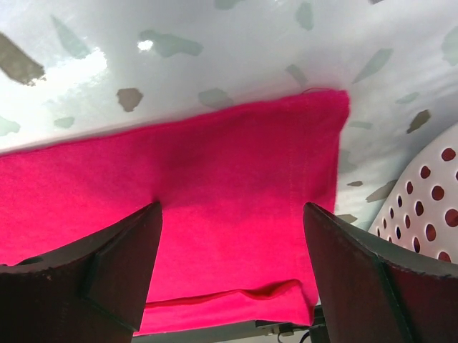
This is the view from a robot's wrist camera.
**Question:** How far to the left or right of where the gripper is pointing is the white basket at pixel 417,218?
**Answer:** 89 millimetres to the right

